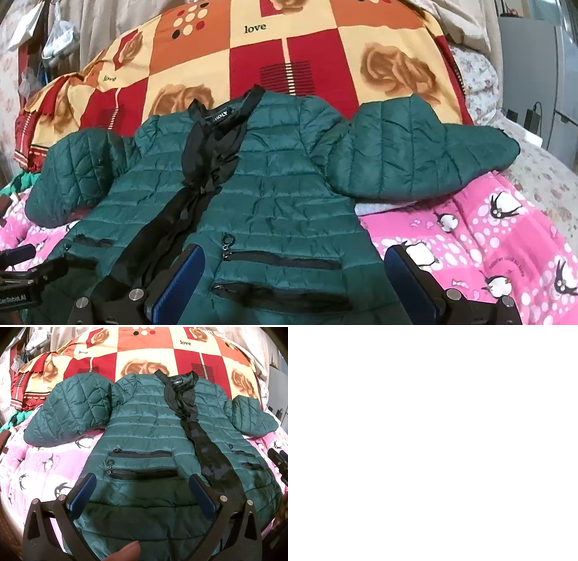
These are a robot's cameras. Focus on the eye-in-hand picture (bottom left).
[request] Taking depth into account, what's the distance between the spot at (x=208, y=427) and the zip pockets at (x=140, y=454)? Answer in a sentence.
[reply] The real-world distance between the spot at (x=208, y=427) and the zip pockets at (x=140, y=454) is approximately 21.7 cm.
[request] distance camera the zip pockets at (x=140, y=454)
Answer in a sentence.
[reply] The distance between the lens and the zip pockets at (x=140, y=454) is 19.0 cm.
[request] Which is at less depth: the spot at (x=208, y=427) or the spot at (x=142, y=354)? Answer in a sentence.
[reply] Looking at the spot at (x=208, y=427) and the spot at (x=142, y=354), what sits nearer the lens is the spot at (x=208, y=427).
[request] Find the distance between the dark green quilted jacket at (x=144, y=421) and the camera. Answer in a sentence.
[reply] Looking through the camera, the dark green quilted jacket at (x=144, y=421) is about 27.4 cm away.
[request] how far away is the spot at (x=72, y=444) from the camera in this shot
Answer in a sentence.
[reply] The spot at (x=72, y=444) lies at roughly 23.9 cm from the camera.
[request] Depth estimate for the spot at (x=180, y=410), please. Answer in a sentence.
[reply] Seen from the camera, the spot at (x=180, y=410) lies at a depth of 31.4 cm.
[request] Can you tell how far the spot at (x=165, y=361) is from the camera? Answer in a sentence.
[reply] The depth of the spot at (x=165, y=361) is 36.8 cm.
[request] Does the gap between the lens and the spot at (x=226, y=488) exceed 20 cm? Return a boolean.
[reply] false
